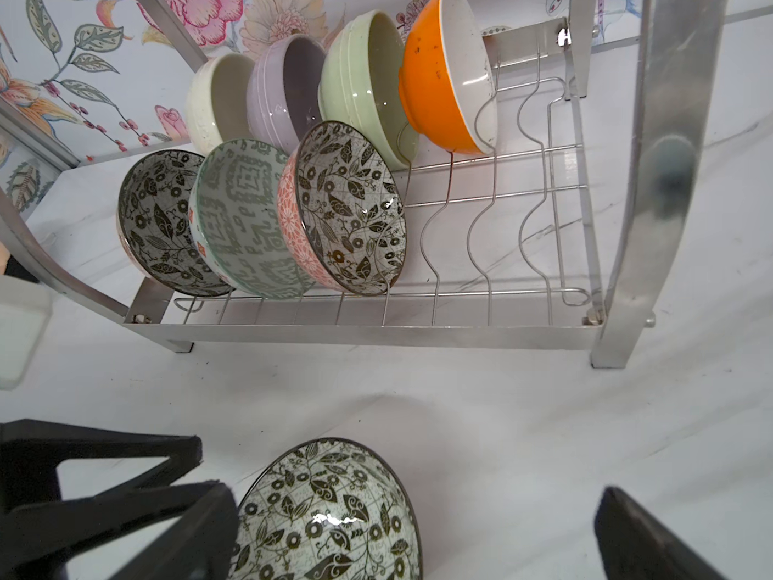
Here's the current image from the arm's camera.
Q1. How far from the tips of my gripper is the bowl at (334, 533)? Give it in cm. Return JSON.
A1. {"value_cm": 18.4}

